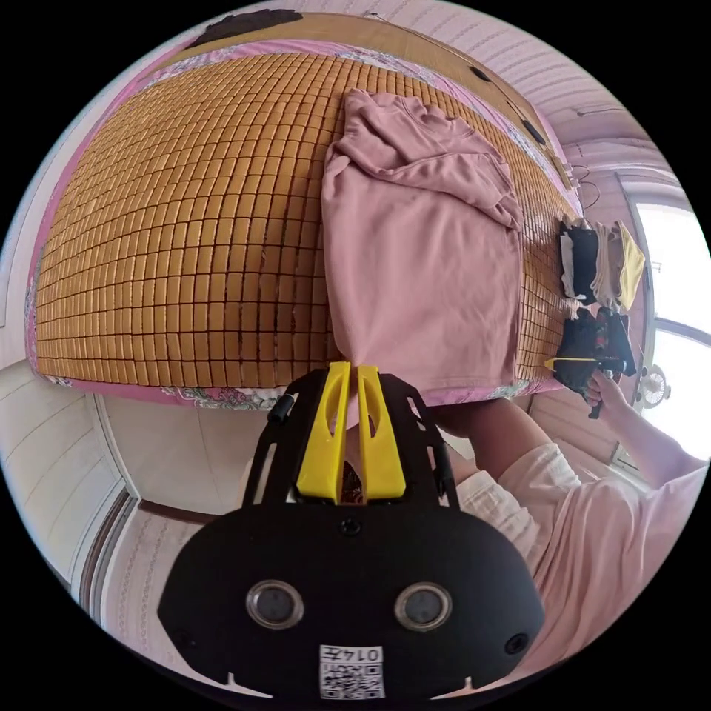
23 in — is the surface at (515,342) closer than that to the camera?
Yes
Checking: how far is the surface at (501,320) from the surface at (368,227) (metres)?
0.349 m
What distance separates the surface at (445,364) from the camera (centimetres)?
37.6 cm
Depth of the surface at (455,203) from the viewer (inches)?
12.5 in
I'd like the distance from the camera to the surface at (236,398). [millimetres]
280 mm
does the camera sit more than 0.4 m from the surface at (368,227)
No
